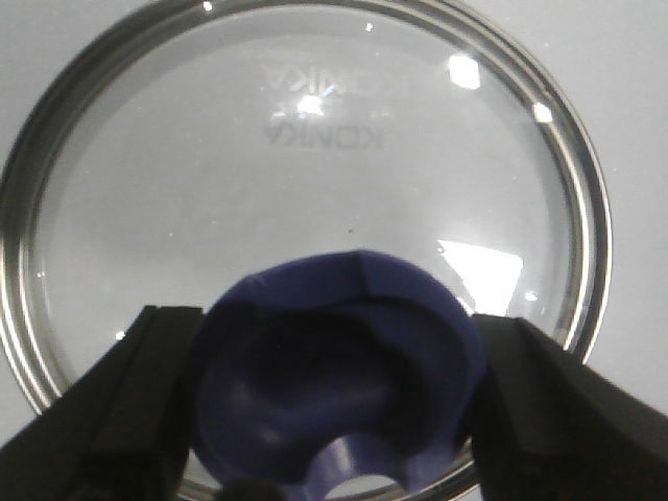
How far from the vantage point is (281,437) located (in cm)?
9.4

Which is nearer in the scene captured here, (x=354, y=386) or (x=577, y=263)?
(x=354, y=386)

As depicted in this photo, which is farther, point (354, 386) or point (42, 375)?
point (42, 375)

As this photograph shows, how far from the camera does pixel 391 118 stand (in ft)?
0.479

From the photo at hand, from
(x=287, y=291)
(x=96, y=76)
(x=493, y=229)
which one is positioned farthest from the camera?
(x=493, y=229)

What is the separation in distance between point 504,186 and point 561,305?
0.045 meters

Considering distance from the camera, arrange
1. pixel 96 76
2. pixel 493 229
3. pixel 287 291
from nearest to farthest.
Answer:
1. pixel 287 291
2. pixel 96 76
3. pixel 493 229

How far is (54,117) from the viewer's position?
0.448 feet

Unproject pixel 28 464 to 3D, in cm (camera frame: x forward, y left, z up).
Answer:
(7.1, 4.2, -3.2)

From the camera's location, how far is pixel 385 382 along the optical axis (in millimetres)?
94

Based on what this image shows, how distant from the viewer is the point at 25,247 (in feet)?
0.473

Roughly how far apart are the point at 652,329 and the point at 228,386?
14.5 cm

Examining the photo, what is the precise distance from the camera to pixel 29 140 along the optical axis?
0.447 feet

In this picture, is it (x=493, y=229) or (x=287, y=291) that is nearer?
(x=287, y=291)

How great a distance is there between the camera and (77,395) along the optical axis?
0.084 metres

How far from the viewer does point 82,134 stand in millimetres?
140

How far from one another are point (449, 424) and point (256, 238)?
7.9cm

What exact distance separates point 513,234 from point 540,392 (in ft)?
0.244

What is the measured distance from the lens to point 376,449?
0.093 meters

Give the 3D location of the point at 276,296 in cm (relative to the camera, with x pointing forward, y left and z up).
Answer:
(8.7, 1.0, -1.1)

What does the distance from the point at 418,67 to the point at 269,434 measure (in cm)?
10.2

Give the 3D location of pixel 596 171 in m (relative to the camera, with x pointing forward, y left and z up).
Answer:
(0.149, -0.075, 0.017)

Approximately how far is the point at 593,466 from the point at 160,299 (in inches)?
4.66
